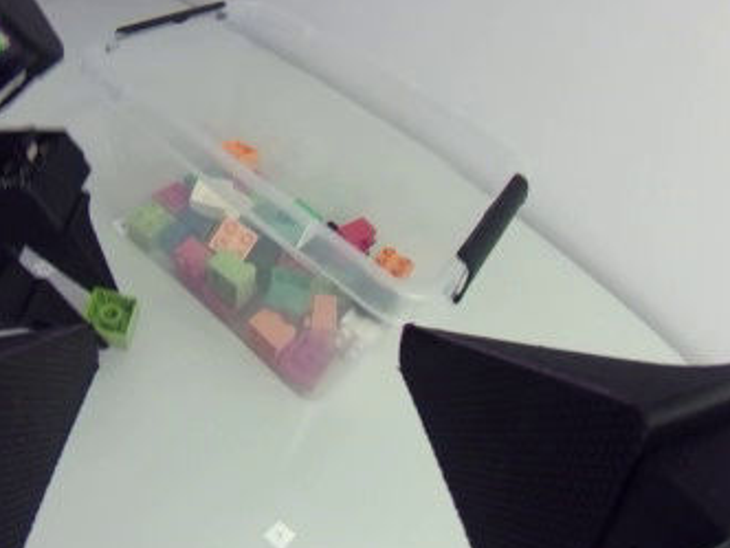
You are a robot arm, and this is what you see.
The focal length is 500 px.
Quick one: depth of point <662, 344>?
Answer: Maybe 54.7 cm.
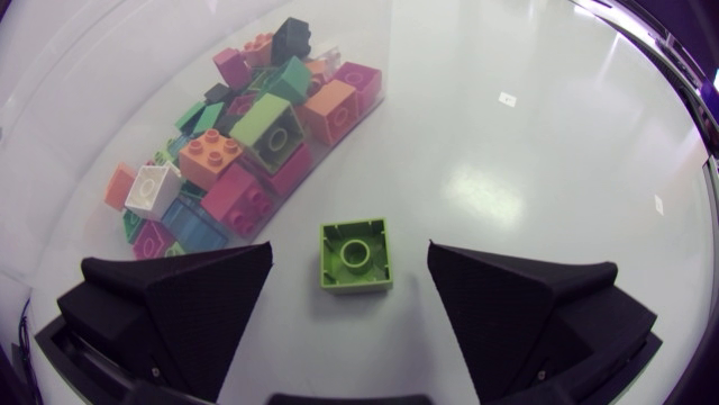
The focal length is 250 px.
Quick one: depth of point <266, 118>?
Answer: Maybe 10.6 cm.
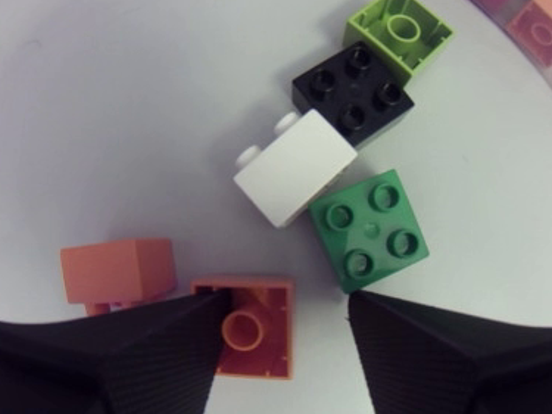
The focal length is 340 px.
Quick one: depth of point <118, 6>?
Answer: Maybe 13.9 cm.
